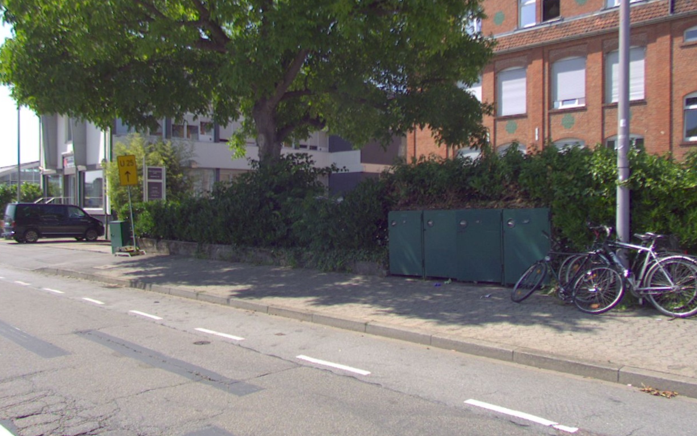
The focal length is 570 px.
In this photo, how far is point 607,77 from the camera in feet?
92.0

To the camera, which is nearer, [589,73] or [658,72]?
[658,72]

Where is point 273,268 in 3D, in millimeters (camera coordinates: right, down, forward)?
(-1727, 1128, 12921)

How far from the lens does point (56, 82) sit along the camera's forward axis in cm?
1252

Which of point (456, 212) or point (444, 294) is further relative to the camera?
point (456, 212)

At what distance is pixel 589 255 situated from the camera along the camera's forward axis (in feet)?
26.1

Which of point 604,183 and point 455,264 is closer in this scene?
point 604,183

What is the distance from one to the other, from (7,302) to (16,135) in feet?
82.6

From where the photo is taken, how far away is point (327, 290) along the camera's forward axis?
32.6ft

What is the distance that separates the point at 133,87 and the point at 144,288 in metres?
5.68

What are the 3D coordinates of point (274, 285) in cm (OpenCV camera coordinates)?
(-145, 127, 1089)

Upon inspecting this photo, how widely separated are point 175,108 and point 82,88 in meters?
3.38

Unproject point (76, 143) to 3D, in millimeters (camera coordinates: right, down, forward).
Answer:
(-15925, -4235, 31900)

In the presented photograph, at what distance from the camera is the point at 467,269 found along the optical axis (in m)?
9.73

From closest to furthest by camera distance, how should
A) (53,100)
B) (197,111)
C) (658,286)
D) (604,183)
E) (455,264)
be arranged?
(658,286), (604,183), (455,264), (53,100), (197,111)

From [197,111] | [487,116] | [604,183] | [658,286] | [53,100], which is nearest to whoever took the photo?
[658,286]

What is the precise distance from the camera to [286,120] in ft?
52.5

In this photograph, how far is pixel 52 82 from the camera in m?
12.5

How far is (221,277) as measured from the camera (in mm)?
12115

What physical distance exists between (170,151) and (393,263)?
70.2 feet

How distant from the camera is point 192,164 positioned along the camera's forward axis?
30672 millimetres

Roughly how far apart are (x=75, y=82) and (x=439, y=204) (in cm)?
887

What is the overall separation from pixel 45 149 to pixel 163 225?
23.6 m
